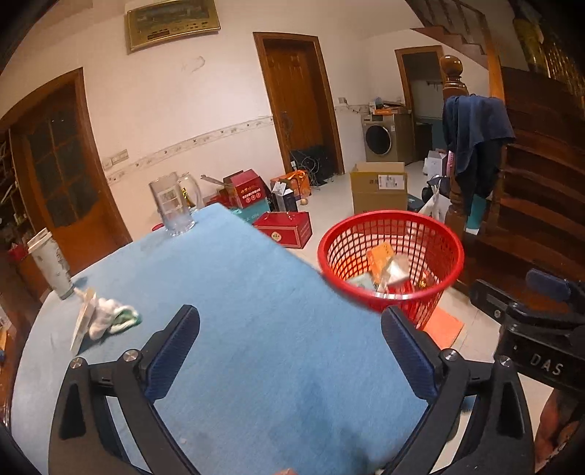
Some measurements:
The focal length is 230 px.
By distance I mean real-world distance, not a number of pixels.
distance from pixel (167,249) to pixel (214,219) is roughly 14.4 centimeters
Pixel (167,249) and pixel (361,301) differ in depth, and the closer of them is pixel (361,301).
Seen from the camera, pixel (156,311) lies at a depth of 27.9 centimeters.
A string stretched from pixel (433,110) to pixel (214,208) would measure 437.7 centimeters.
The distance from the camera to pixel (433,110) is 299.4 centimeters.
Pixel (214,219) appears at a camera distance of 54.8 centimeters.
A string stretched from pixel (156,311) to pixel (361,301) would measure 28.3 centimeters.
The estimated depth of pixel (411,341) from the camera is 7.5 centimeters.
